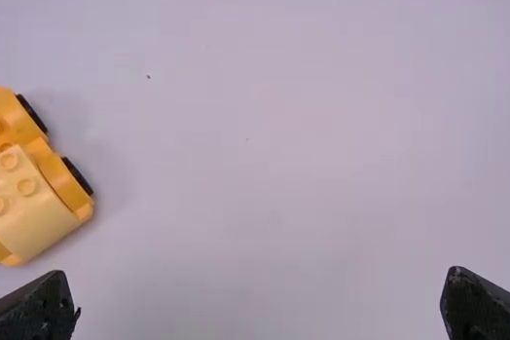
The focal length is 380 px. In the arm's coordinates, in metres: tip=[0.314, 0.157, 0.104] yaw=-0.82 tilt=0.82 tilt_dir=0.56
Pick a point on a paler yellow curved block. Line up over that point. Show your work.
Paler yellow curved block: at (25, 206)
Where the gripper would land: (210, 291)
Error right in the picture ≈ -0.095 m
Error up in the picture ≈ 0.039 m
Picture right, in the arm's axes = (cos(yaw), sin(yaw)) = (cos(-0.82), sin(-0.82)) = (0.682, -0.731)
Picture up, in the arm's axes = (-sin(yaw), cos(yaw)) = (0.731, 0.682)
Move = error right × picture right + error up × picture up = -0.095 × (0.682, -0.731) + 0.039 × (0.731, 0.682) = (-0.036, 0.096) m
New position = tip + move = (0.314, 0.157) + (-0.036, 0.096) = (0.278, 0.253) m
Distance to move = √((-0.036)² + 0.096²) = 0.103 m
Lined up to begin with (within 0.02 m)? 0.103 ≥ 0.02, so no
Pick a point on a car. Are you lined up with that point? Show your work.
Car: at (1, 151)
Where the gripper would land: (210, 291)
Error right in the picture ≈ -0.118 m
Error up in the picture ≈ 0.072 m
Picture right, in the arm's axes = (cos(yaw), sin(yaw)) = (cos(-0.82), sin(-0.82)) = (0.682, -0.731)
Picture up, in the arm's axes = (-sin(yaw), cos(yaw)) = (0.731, 0.682)
Move = error right × picture right + error up × picture up = -0.118 × (0.682, -0.731) + 0.072 × (0.731, 0.682) = (-0.028, 0.135) m
New position = tip + move = (0.314, 0.157) + (-0.028, 0.135) = (0.286, 0.292) m
Distance to move = √((-0.028)² + 0.135²) = 0.138 m
Lined up (within 0.02 m)? 0.138 ≥ 0.02, so no
